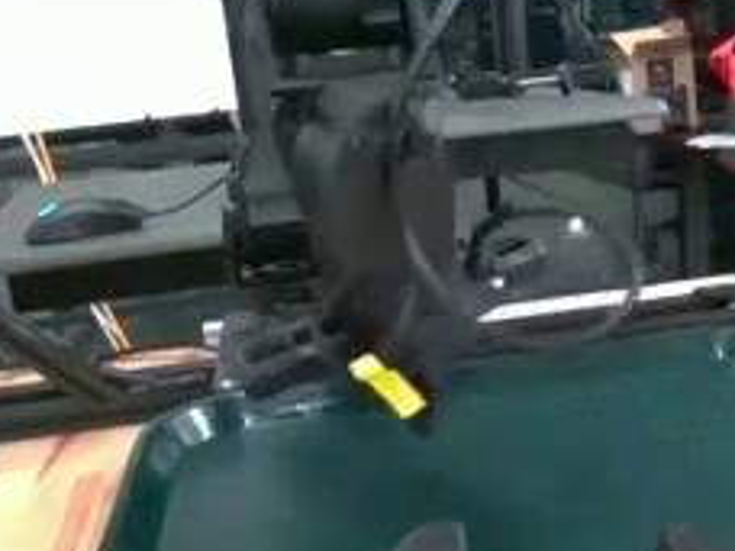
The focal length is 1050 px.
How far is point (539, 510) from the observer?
541 mm

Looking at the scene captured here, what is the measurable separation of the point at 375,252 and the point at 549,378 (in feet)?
0.989

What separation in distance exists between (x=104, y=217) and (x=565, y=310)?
30.09 inches

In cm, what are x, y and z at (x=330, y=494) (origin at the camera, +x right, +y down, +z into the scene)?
(-2.0, 12.6, 59.9)

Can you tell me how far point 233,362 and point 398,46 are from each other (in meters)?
0.190

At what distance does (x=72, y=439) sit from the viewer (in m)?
0.765

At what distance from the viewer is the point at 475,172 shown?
118.1cm

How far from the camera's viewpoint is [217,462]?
66.7 cm

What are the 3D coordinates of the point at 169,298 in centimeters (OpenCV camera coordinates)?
(-24.2, 3.1, 133.5)

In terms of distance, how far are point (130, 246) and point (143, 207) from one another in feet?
0.584

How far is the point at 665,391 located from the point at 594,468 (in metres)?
0.133

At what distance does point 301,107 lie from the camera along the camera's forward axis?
1.589ft

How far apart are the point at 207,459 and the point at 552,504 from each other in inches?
9.32

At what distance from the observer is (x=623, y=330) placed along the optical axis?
81.8cm

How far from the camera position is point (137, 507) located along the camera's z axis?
0.584 meters

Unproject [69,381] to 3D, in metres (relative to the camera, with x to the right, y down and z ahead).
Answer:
(-0.221, 0.081, 0.806)

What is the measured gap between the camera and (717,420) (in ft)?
2.065

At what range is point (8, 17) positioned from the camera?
306.8cm
